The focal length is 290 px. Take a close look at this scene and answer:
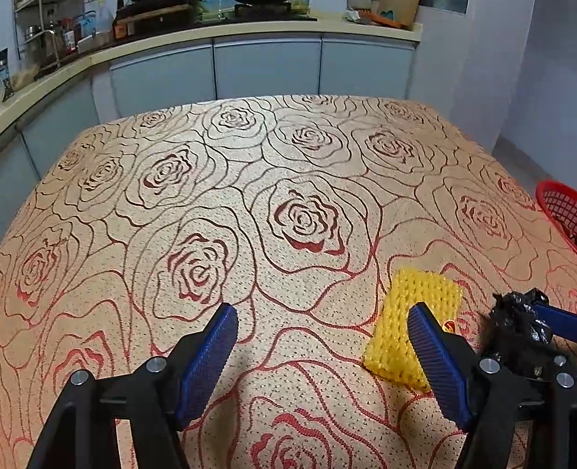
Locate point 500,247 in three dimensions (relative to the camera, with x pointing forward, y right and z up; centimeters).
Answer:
(20.6, 18.7, -1.2)

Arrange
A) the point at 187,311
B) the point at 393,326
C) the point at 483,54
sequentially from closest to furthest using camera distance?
the point at 393,326 < the point at 187,311 < the point at 483,54

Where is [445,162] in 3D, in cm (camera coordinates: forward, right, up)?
(30.1, 18.6, 8.7)

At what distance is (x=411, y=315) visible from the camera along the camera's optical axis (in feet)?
0.361

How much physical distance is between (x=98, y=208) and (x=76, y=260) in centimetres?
6.8

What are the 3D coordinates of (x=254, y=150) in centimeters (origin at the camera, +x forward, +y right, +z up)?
(31.1, -3.9, 9.3)

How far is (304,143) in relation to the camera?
0.322 meters

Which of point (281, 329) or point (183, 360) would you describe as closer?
point (183, 360)

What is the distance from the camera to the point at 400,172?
0.929 feet

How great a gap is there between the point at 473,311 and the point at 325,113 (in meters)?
0.335

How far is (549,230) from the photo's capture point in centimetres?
22.0

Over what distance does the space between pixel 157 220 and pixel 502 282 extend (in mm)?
293

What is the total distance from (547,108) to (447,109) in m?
1.479

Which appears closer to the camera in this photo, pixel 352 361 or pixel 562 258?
pixel 352 361

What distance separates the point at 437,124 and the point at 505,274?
0.296m

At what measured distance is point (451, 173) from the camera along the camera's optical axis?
285mm

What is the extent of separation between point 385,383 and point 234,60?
968 mm

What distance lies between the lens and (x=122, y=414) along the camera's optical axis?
0.063 metres

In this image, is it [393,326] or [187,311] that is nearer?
[393,326]

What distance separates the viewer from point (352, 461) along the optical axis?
0.356ft

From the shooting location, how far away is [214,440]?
0.386 feet

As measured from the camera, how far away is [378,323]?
0.155 meters

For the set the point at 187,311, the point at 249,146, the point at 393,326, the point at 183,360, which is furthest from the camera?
the point at 249,146
